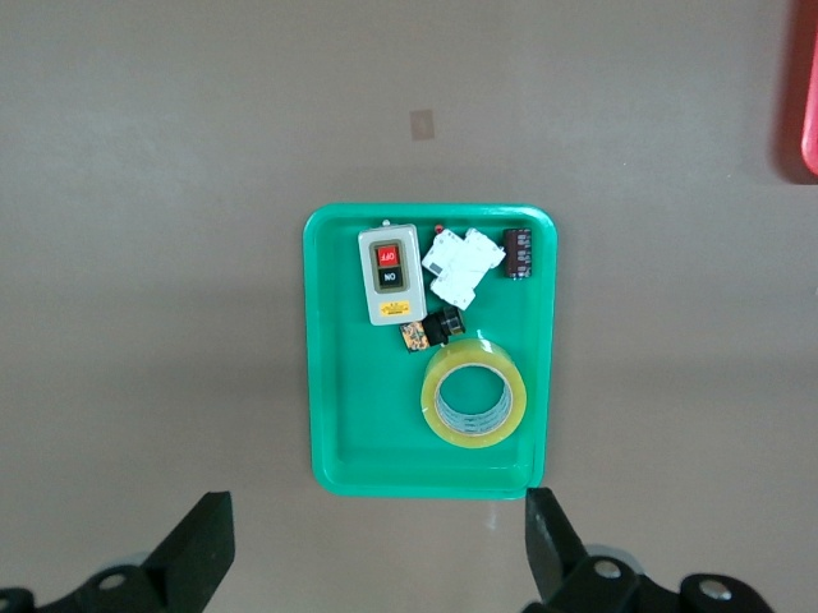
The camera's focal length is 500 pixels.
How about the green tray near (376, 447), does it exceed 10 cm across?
yes
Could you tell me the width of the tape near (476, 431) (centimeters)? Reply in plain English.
The tape near (476, 431) measures 10.8 cm across.
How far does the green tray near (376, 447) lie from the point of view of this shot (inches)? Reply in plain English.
The green tray near (376, 447) sits 23.2 in from the camera.
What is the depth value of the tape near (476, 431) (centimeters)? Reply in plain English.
Seen from the camera, the tape near (476, 431) lies at a depth of 53.7 cm.
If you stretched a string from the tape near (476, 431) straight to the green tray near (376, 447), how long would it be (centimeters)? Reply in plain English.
As the crow flies, the tape near (476, 431) to the green tray near (376, 447) is 12.8 cm.
